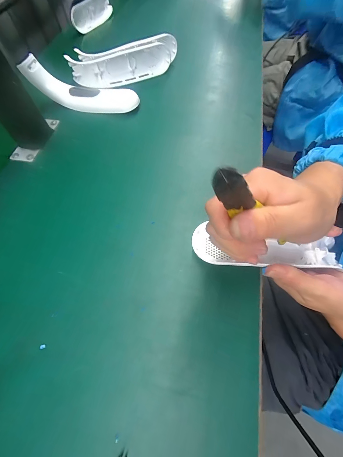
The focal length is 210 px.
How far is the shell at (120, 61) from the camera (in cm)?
41.1
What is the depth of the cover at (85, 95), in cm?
36.9
